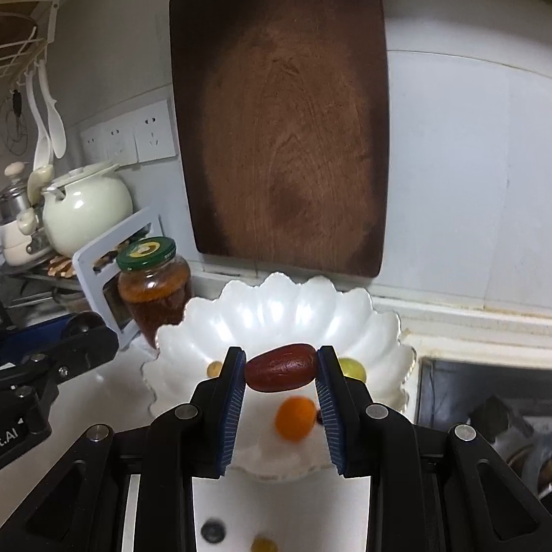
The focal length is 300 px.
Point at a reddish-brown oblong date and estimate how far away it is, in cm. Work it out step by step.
Pixel: (280, 367)
Edges: (278, 347), (284, 391)
Size in the image = √((284 − 278)² + (391 − 347)²) = 44 px
Real size ≈ 1.8 cm
Depth = focal length × real size ÷ size in the image = 300 × 1.8 ÷ 44 = 12.3 cm
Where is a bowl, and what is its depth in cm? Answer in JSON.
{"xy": [378, 328], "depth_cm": 34.2}
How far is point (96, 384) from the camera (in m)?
0.348
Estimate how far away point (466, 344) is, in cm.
35.4
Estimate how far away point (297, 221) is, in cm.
35.8
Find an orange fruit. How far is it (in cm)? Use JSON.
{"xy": [295, 419], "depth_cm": 25.2}
